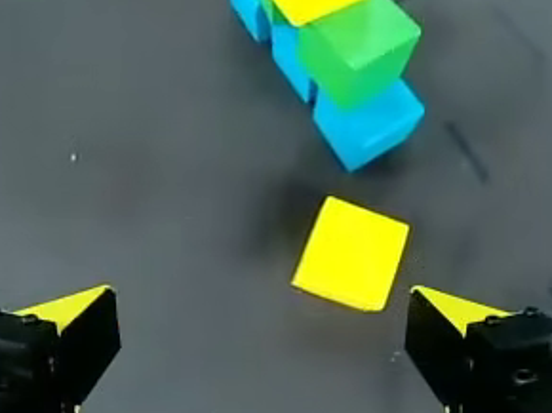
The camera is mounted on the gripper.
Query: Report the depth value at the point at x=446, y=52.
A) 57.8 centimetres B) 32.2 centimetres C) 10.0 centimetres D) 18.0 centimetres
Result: D)
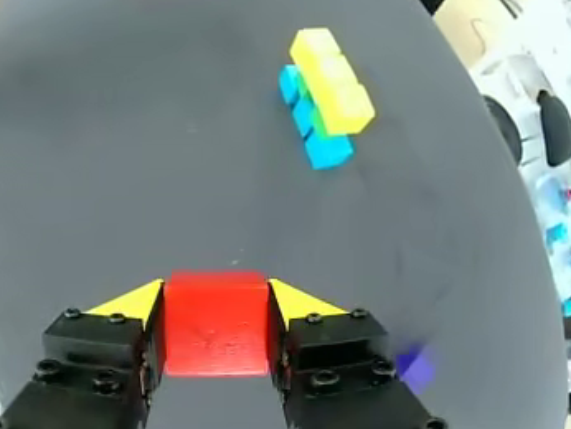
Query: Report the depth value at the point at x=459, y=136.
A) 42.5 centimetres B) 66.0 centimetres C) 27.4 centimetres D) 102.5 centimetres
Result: A)
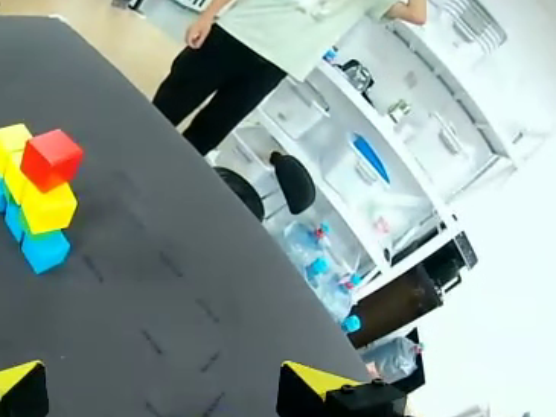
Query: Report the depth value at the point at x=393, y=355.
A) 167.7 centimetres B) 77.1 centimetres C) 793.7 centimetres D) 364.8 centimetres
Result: A)
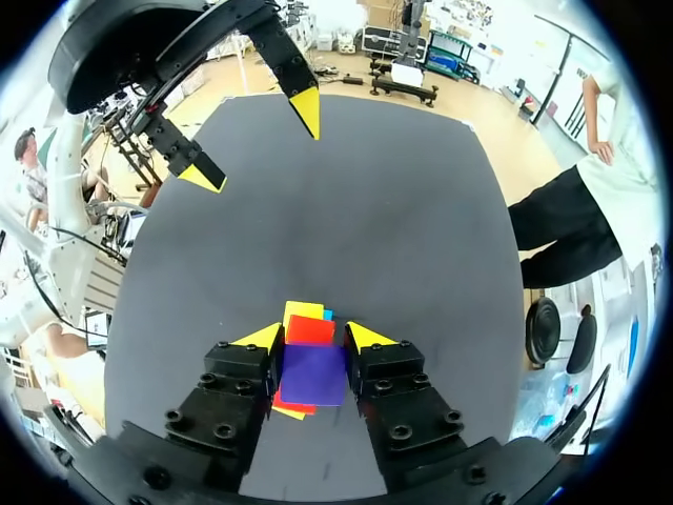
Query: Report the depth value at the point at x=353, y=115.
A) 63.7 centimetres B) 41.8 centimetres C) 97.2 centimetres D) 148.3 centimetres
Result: B)
